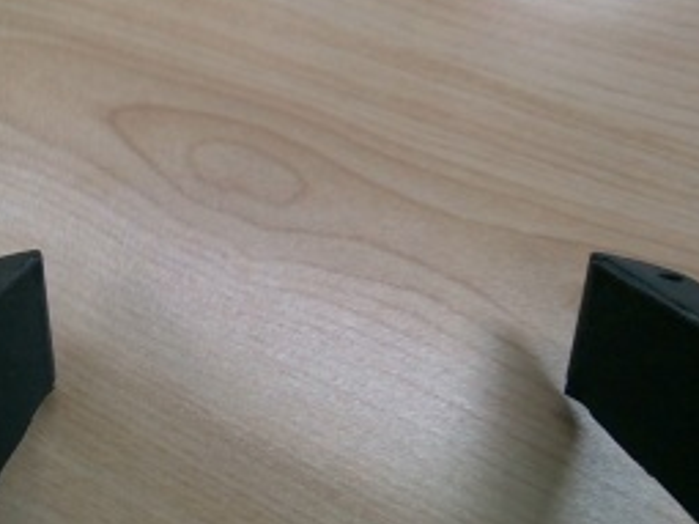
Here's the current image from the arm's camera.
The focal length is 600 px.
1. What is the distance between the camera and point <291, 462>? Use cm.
9.9cm
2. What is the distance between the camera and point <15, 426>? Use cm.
7.3cm
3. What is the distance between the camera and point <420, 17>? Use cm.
14.7cm
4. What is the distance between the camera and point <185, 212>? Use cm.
11.5cm
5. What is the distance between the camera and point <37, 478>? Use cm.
9.1cm
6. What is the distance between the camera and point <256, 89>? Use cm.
13.1cm
